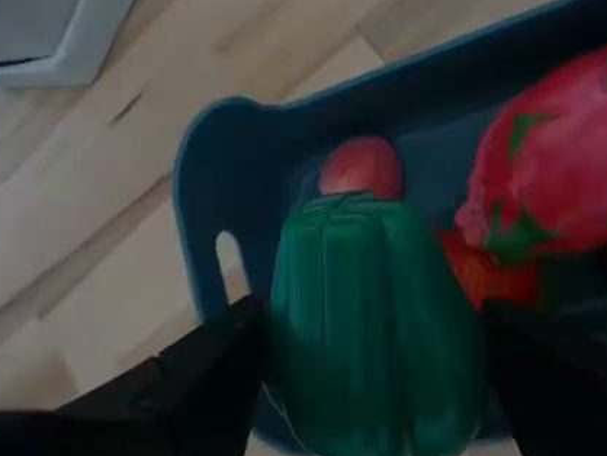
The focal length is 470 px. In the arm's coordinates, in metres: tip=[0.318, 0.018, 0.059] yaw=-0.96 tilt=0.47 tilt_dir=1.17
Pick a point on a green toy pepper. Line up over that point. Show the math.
Green toy pepper: at (369, 286)
Where the gripper would land: (373, 321)
Gap right in the picture ≈ 0.005 m
Gap up in the picture ≈ 0.010 m
Picture right, in the arm's axes = (cos(yaw), sin(yaw)) = (cos(-0.96), sin(-0.96)) = (0.574, -0.819)
Picture up, in the arm's axes = (-sin(yaw), cos(yaw)) = (0.819, 0.574)
Move = gap right × picture right + gap up × picture up = 0.005 × (0.574, -0.819) + 0.010 × (0.819, 0.574) = (0.011, 0.002) m
Target = tip + move = (0.318, 0.018) + (0.011, 0.002) = (0.329, 0.020) m
Distance to move = √(0.011² + 0.002²) = 0.011 m
Lined up before moving (within 0.02 m)? 0.011 < 0.02, so yes
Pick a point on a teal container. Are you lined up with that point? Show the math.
Teal container: at (204, 163)
Where the gripper would land: (373, 321)
Gap right in the picture ≈ -0.054 m
Gap up in the picture ≈ 0.044 m
Picture right, in the arm's axes = (cos(yaw), sin(yaw)) = (cos(-0.96), sin(-0.96)) = (0.574, -0.819)
Picture up, in the arm's axes = (-sin(yaw), cos(yaw)) = (0.819, 0.574)
Move = gap right × picture right + gap up × picture up = -0.054 × (0.574, -0.819) + 0.044 × (0.819, 0.574) = (0.005, 0.069) m
Target = tip + move = (0.318, 0.018) + (0.005, 0.069) = (0.323, 0.087) m
Distance to move = √(0.005² + 0.069²) = 0.069 m
Lined up (within 0.02 m)? 0.069 ≥ 0.02, so no
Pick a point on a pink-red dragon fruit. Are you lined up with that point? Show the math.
Pink-red dragon fruit: at (590, 141)
Where the gripper would land: (373, 321)
Gap right in the picture ≈ 0.051 m
Gap up in the picture ≈ 0.043 m
Picture right, in the arm's axes = (cos(yaw), sin(yaw)) = (cos(-0.96), sin(-0.96)) = (0.574, -0.819)
Picture up, in the arm's axes = (-sin(yaw), cos(yaw)) = (0.819, 0.574)
Move = gap right × picture right + gap up × picture up = 0.051 × (0.574, -0.819) + 0.043 × (0.819, 0.574) = (0.064, -0.017) m
Target = tip + move = (0.318, 0.018) + (0.064, -0.017) = (0.382, 0.001) m
Distance to move = √(0.064² + (-0.017)²) = 0.066 m
Lined up (within 0.02 m)? 0.066 ≥ 0.02, so no
